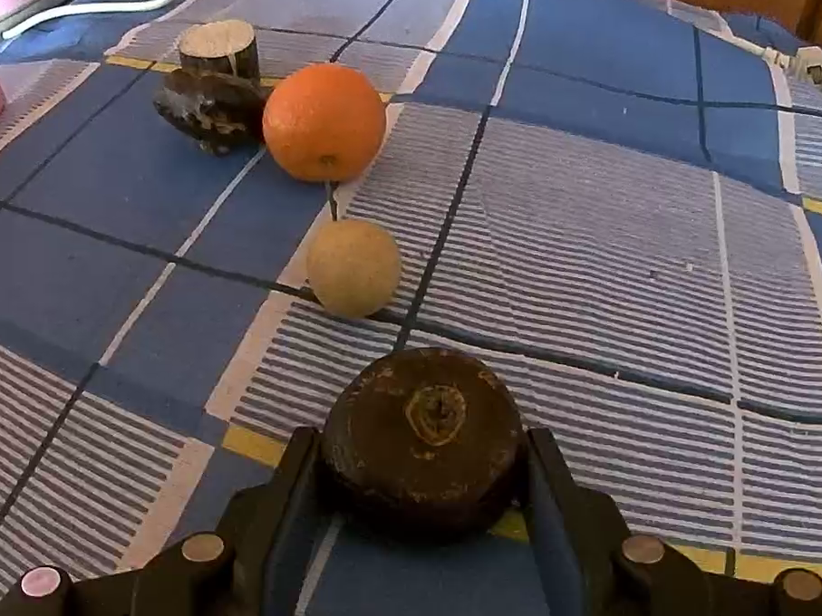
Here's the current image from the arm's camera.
Is the x-value of the cut stub larger than that of the dark brown round fruit seen at (x=423, y=432) in the image?
no
Starting above the pale pear-like fruit seen at (x=354, y=267), does the gripper need to move right in the image to reach the cut stub?
no
In a camera frame with z pointing forward, is the z-offset from the cut stub to the dark brown round fruit seen at (x=423, y=432) negative or positive?
negative
In image coordinates where y increases downward, which object has the bigger y value: the dark brown round fruit seen at (x=423, y=432) or the pale pear-like fruit seen at (x=354, y=267)?
the dark brown round fruit
To stretch a string straight from the camera to one object, which needs the longer string, the dark brown round fruit seen at (x=423, y=432) or the cut stub?
the cut stub
